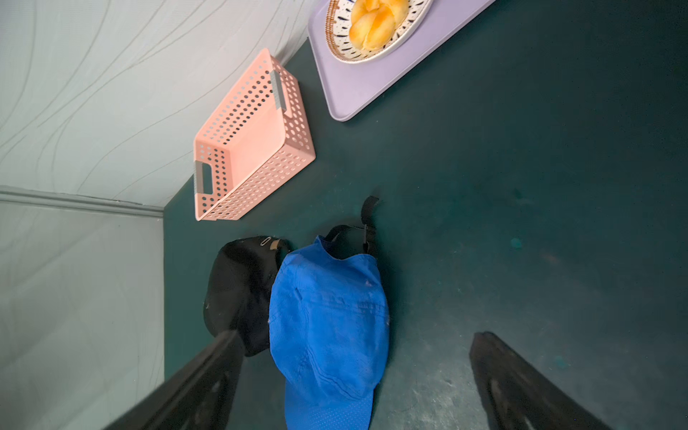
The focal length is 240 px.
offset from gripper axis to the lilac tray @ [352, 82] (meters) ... 0.00 to the left / 0.08 up
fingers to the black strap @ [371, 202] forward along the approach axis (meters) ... 0.26
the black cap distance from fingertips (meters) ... 0.41
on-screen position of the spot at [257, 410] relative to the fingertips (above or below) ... below
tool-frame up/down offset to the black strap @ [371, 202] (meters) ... 0.06 down
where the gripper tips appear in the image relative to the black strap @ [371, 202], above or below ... below
